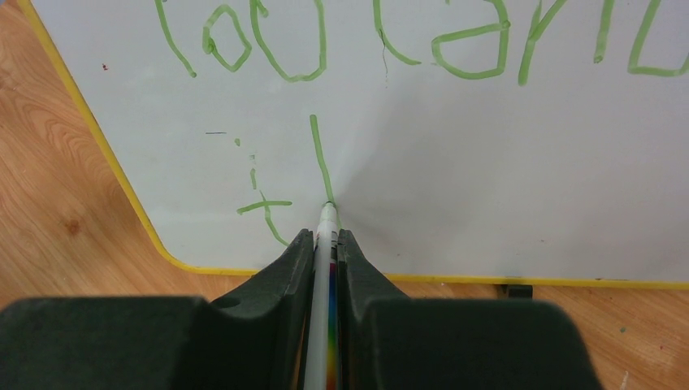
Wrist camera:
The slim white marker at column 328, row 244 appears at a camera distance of 13.3 centimeters.
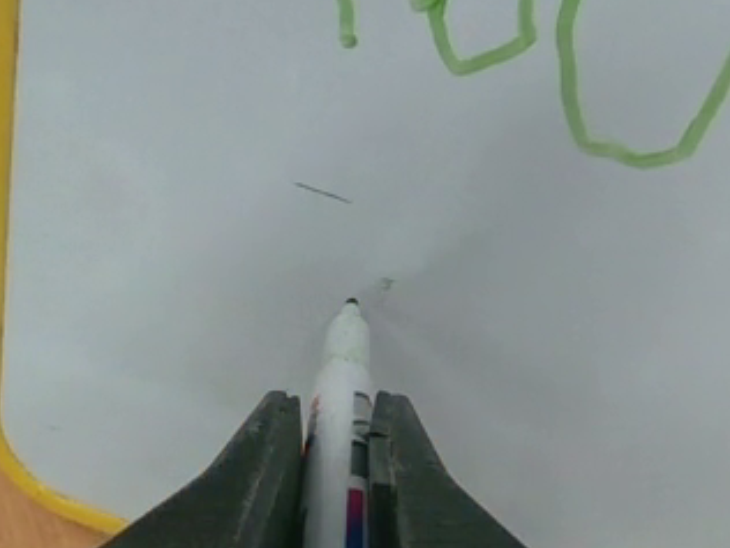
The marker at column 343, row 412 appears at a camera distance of 13.8 centimeters.
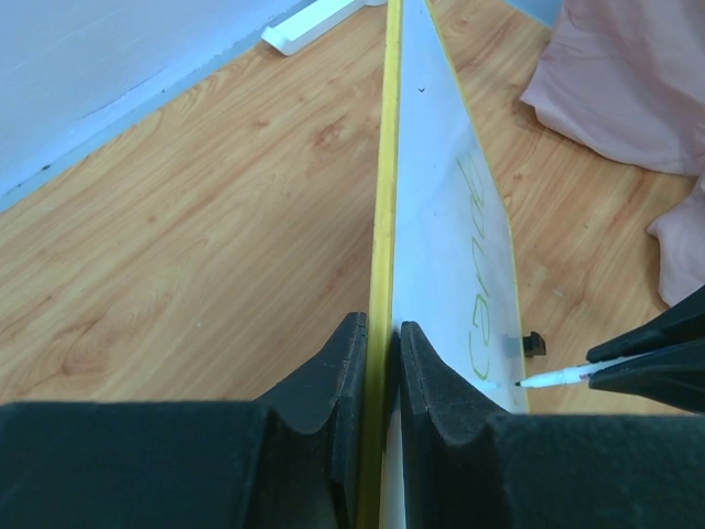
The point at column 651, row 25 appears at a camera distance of 47.0 centimeters.
